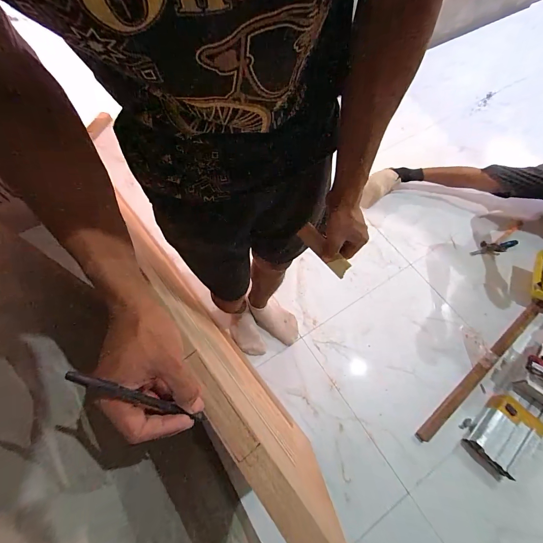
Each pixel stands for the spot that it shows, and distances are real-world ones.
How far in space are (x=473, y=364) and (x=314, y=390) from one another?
57.9 cm

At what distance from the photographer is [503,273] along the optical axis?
1183 millimetres

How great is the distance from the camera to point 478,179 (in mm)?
1308

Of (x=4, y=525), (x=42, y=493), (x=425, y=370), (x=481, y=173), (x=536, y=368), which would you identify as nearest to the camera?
(x=4, y=525)

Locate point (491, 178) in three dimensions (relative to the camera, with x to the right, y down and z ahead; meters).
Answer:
(0.983, -0.414, 1.283)

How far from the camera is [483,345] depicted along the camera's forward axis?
1.037m

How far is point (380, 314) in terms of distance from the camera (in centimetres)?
119.5

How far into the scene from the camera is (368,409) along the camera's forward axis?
1.016 metres

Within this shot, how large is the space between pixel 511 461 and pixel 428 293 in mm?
586

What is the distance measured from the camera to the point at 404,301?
1.213 metres

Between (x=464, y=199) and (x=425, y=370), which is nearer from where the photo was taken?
(x=425, y=370)

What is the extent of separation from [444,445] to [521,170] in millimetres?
1162

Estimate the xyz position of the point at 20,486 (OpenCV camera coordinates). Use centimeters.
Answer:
(-23.3, 19.9, 27.5)

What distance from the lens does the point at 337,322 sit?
1160 millimetres

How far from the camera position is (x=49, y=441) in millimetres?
338

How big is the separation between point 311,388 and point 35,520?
871 millimetres

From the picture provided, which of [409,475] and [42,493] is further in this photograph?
[409,475]

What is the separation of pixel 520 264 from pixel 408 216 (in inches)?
18.50

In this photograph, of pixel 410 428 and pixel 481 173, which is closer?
pixel 410 428

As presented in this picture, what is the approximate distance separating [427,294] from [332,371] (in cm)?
52.2

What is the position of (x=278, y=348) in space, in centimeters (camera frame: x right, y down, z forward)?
(2.5, 29.8, 112.0)

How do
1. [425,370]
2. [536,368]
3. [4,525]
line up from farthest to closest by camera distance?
[425,370]
[536,368]
[4,525]

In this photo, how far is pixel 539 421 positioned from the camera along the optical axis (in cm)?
88.9
